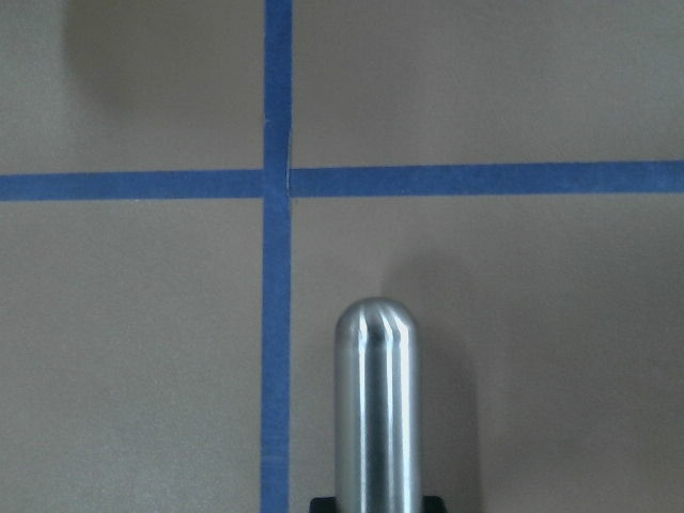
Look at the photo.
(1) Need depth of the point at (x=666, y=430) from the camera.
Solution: about 15.0 cm
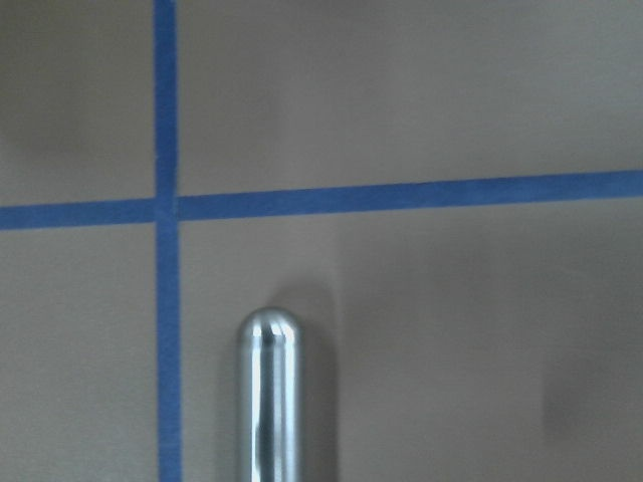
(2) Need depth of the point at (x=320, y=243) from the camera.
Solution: about 18.0 cm
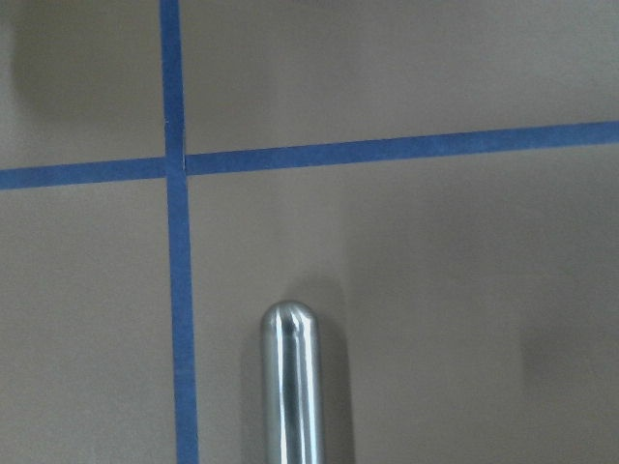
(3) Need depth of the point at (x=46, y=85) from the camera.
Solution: about 21.6 cm
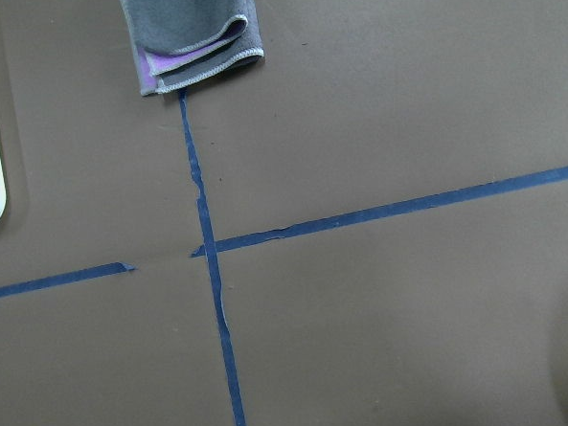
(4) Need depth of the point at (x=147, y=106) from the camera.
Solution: about 41.3 cm
